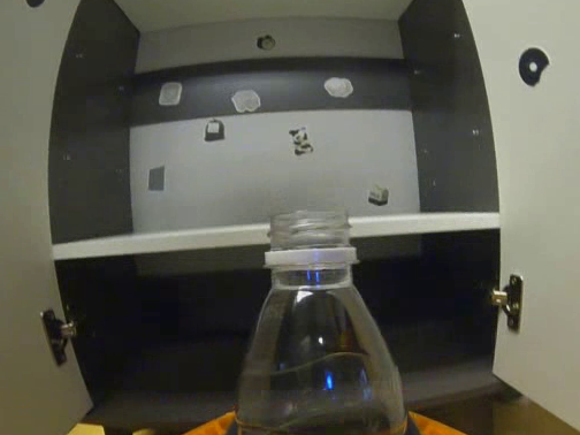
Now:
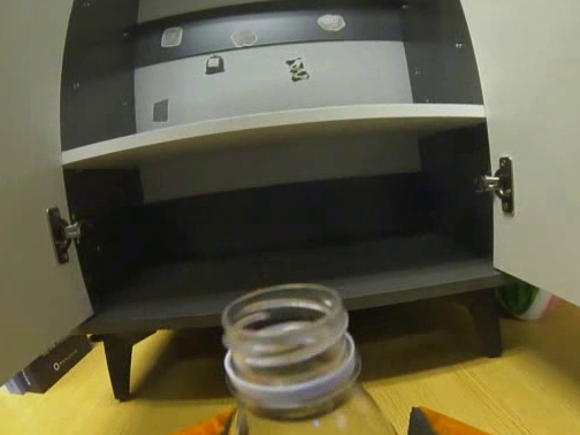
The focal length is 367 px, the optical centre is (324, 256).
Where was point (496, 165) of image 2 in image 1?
[505, 280]
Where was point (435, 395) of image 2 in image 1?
out of view
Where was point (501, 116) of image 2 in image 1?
[516, 226]
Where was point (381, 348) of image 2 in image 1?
out of view
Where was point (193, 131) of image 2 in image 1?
[191, 241]
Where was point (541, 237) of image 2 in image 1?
[544, 355]
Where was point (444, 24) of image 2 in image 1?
[459, 97]
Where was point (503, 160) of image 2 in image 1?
[513, 278]
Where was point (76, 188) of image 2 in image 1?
[68, 277]
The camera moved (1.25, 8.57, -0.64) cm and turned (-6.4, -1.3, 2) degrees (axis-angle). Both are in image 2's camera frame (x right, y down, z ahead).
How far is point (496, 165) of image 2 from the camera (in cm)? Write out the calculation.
Match in image 1: (505, 280)
Lens distortion: too large to triangulate
Depth by eye ≈ 34.5 cm
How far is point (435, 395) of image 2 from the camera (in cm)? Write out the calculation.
Match in image 1: out of view, so can't triangulate
Depth by eye ≈ 37.1 cm
